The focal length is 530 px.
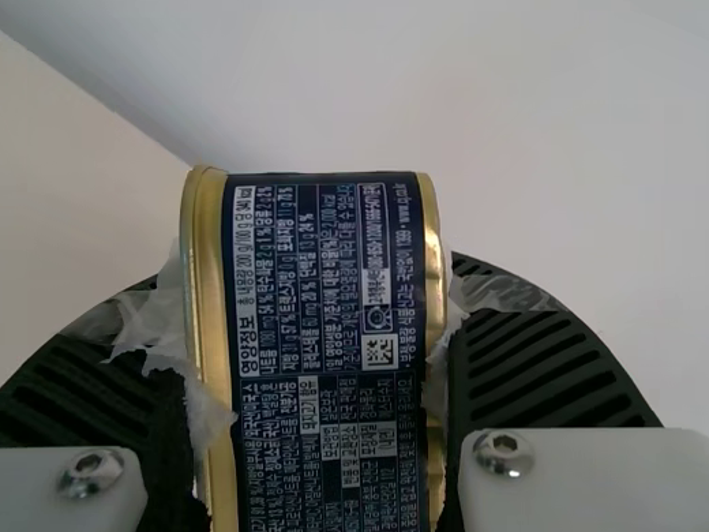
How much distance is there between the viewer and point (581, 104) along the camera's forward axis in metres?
0.53

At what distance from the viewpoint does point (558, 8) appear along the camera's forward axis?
45.5cm

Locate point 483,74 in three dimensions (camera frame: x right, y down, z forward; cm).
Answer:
(12.5, -18.6, 50.4)

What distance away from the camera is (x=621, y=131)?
54.9cm

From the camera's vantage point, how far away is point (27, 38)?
1.478ft

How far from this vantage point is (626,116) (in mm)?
536

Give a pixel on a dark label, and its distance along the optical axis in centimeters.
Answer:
(329, 338), 10.0 centimeters

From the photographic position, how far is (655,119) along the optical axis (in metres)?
0.54

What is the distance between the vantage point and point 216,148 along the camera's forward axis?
55.4 centimetres

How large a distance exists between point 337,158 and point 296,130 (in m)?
0.06

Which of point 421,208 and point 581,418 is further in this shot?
point 421,208

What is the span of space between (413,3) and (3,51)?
32.6cm

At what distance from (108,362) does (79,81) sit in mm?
479

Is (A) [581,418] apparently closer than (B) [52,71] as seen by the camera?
Yes

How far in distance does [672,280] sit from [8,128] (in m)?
0.79

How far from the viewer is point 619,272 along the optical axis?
0.73 meters

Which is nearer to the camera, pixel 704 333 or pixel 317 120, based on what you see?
pixel 317 120

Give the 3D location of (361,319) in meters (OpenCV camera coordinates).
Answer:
(0.002, 0.010, 0.100)
